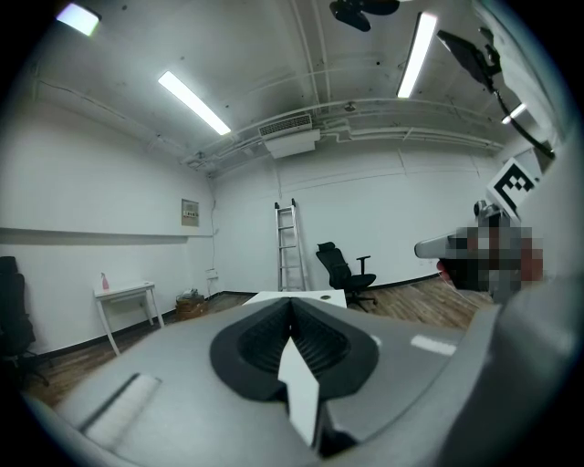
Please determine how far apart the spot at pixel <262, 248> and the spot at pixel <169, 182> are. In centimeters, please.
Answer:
Around 199 cm
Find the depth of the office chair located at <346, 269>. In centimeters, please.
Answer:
Around 189 cm
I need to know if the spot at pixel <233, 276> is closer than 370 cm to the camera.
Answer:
Yes
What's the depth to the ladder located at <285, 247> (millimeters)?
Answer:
Around 2207 mm
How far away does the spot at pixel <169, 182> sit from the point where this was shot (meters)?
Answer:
Around 1.79 m
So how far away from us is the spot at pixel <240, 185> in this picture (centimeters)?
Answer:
Around 264 cm
